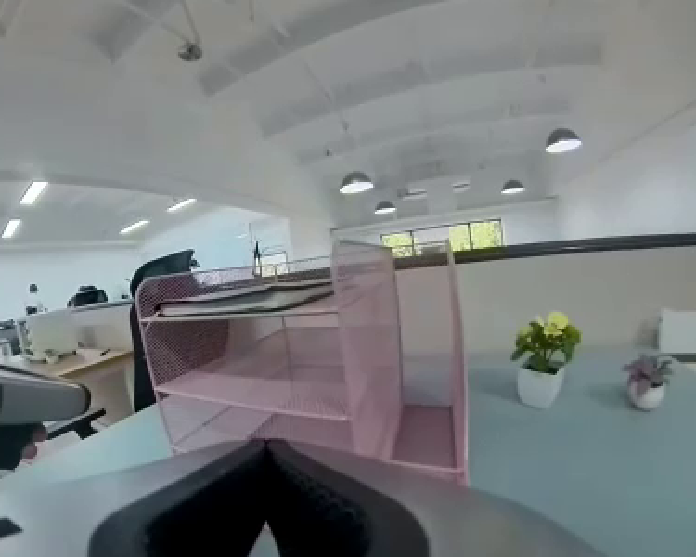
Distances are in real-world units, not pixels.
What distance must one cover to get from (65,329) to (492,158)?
258.47 inches

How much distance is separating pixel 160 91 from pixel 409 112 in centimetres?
342.6

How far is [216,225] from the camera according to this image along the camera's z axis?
5245 millimetres

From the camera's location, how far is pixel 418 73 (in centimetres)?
339.9

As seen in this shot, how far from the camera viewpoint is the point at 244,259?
204.60 inches

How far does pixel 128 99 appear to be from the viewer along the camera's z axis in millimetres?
2074

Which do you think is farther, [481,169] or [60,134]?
[481,169]

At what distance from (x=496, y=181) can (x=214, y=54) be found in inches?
205.51

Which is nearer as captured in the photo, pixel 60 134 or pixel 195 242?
pixel 60 134

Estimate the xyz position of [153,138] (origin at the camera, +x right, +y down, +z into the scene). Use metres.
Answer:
(-2.027, -1.622, 2.444)

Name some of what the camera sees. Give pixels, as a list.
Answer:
- notebook [244,292]

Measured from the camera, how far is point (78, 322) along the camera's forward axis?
3.969 ft

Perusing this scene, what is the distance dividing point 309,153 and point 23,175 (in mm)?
4208

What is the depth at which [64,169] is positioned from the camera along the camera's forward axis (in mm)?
1569

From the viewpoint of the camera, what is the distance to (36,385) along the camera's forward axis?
0.095 metres

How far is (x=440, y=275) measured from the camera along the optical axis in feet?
2.431

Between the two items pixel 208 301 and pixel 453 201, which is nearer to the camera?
pixel 208 301

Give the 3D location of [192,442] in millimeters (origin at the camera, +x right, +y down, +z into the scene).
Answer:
(-171, 190, 254)
